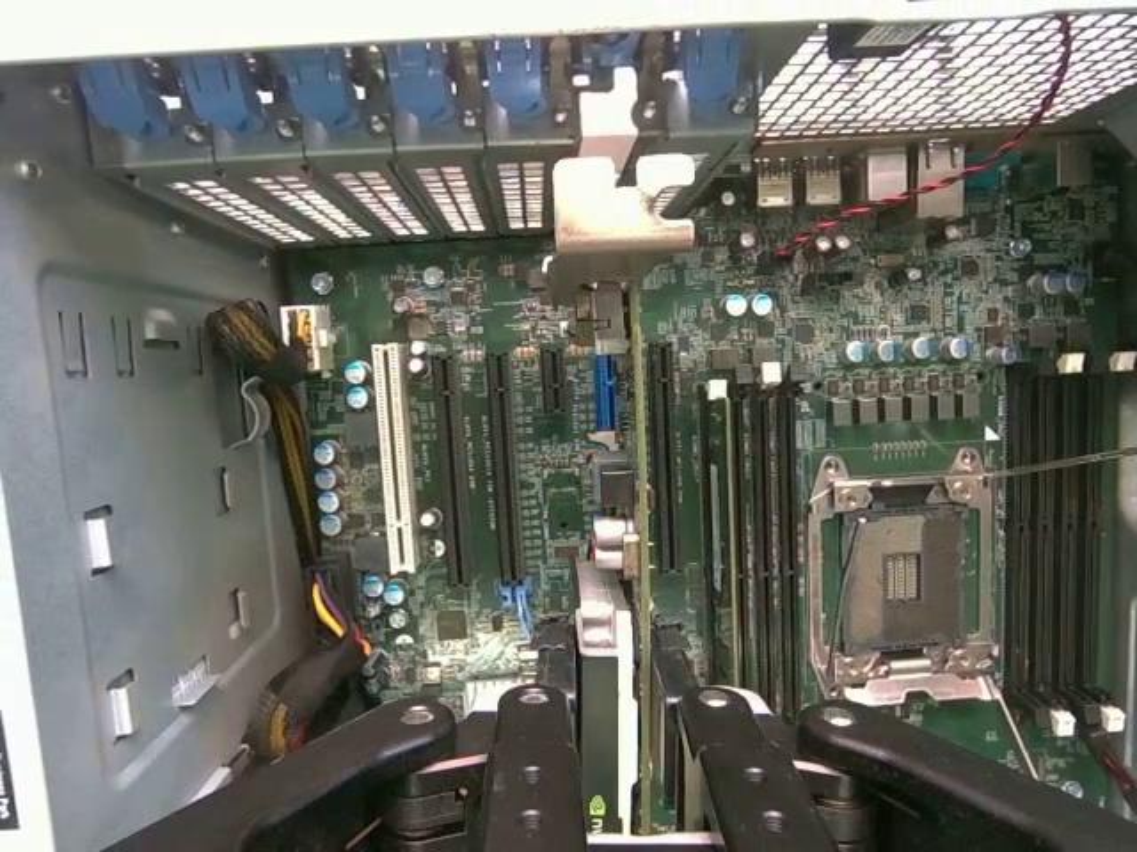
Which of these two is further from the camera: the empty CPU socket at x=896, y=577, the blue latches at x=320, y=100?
the empty CPU socket
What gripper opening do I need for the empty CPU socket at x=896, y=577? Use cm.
7.3 cm
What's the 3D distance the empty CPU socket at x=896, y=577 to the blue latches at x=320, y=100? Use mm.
262 mm
